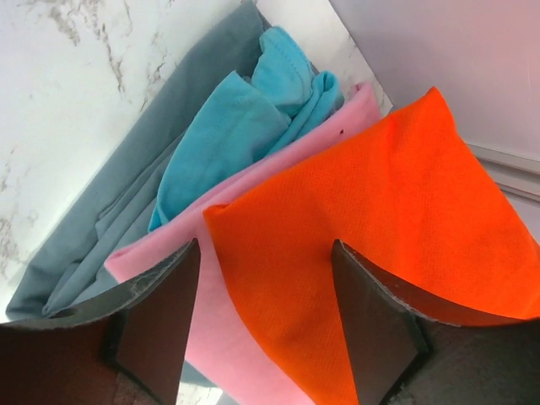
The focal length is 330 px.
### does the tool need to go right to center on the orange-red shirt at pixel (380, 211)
Yes.

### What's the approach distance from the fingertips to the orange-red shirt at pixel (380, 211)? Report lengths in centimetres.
3.0

